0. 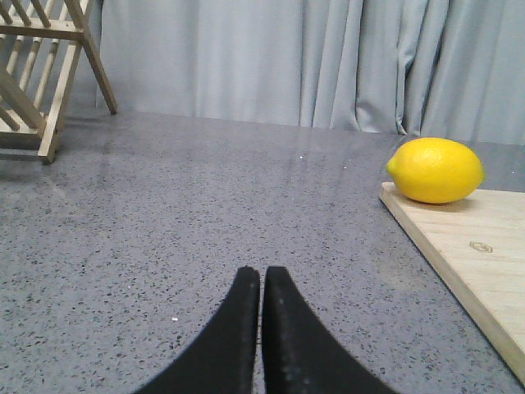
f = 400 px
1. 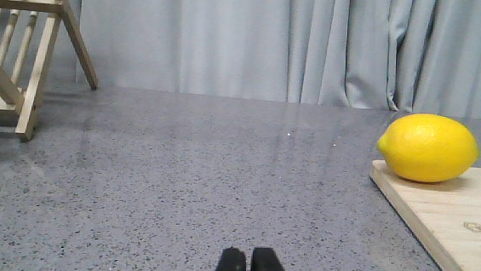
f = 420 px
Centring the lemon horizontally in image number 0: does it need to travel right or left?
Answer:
left
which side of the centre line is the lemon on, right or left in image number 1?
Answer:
right
